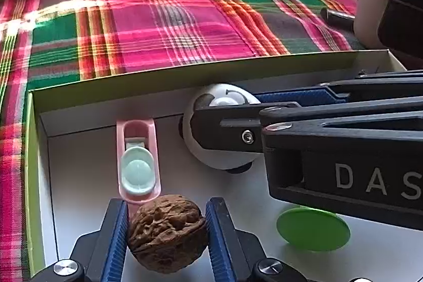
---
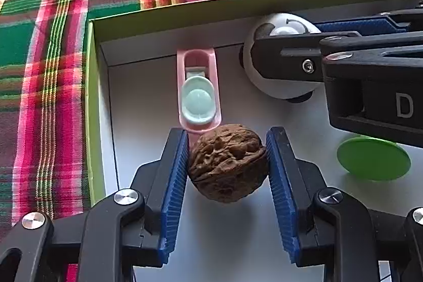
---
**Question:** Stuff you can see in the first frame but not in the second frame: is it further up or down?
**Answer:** up

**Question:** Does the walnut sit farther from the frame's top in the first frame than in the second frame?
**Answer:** yes

